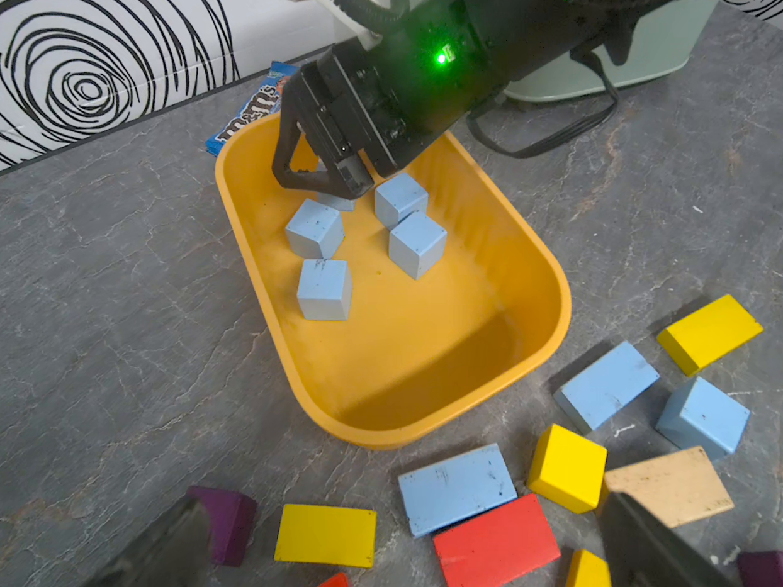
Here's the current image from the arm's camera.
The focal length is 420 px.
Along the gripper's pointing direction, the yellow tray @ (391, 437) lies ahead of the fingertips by 7.8 cm.
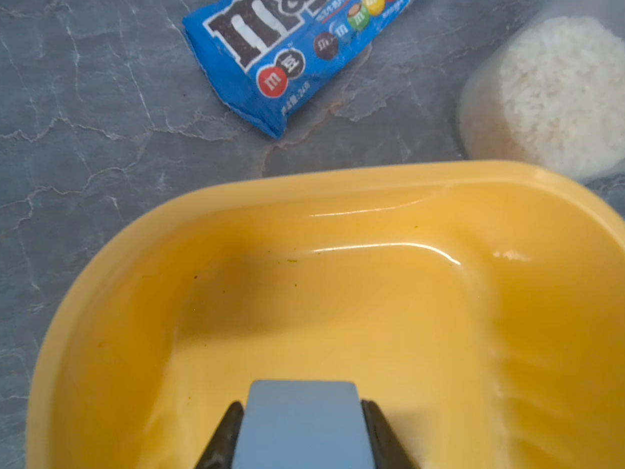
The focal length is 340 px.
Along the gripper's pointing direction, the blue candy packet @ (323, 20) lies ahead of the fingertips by 10.4 cm.
